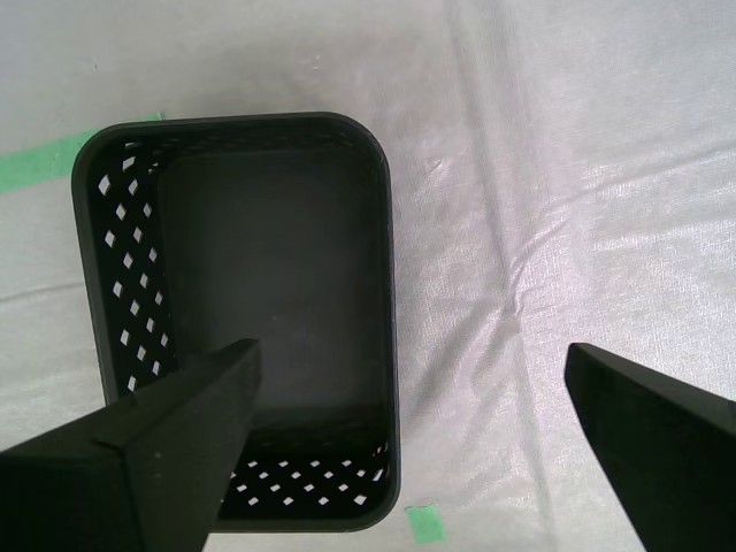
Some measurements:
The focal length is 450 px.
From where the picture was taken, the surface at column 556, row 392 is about 25.9 centimetres away.
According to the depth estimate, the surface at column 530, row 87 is 22.7 centimetres from the camera.
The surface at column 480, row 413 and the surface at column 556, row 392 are 4.5 centimetres apart.
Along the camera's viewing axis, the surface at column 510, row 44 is 22.3 centimetres out.
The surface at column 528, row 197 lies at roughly 23.7 centimetres from the camera.
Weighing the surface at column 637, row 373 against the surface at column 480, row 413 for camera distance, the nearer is the surface at column 637, row 373.
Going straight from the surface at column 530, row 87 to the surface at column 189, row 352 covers 23.9 centimetres.
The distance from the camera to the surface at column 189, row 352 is 26.2 centimetres.
